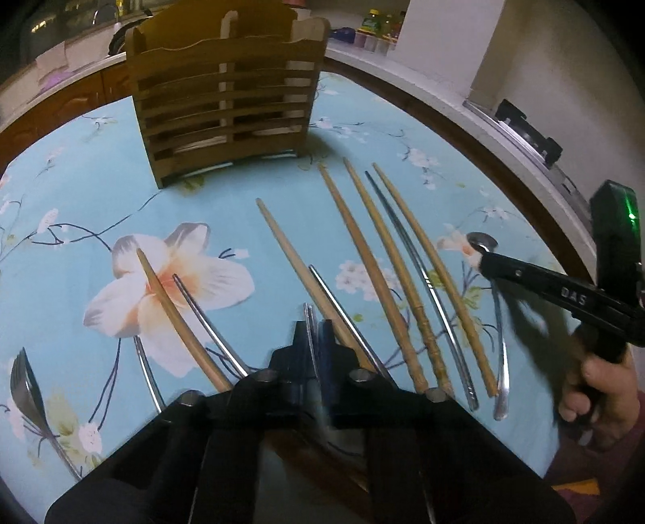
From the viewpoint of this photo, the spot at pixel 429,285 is 16.7 cm away.
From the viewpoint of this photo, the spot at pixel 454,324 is 15.2 cm away.
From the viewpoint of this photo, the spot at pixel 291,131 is 20.2 cm away.
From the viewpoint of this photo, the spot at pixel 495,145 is 31.6 cm away.
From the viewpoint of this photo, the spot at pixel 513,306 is 17.1 cm away.
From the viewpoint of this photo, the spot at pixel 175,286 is 13.4 cm away.
